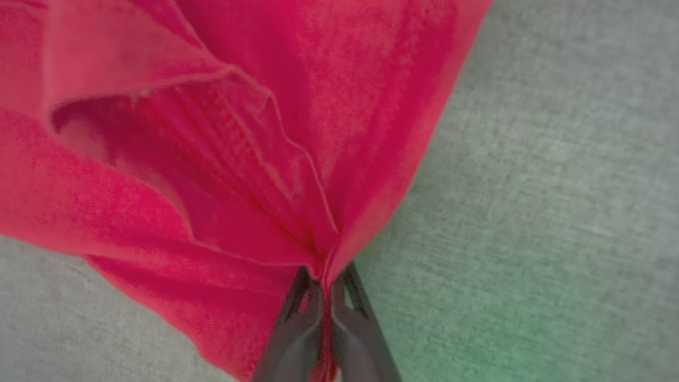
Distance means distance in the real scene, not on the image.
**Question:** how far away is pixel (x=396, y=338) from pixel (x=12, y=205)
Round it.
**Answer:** 0.14 m

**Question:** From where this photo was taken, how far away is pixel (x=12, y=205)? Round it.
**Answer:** 0.11 m

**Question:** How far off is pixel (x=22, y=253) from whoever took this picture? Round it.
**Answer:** 0.12 m

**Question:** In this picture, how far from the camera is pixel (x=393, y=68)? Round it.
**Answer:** 0.09 m

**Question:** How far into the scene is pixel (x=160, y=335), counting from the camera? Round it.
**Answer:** 0.11 m

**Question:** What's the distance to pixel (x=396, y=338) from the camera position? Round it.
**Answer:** 0.10 m

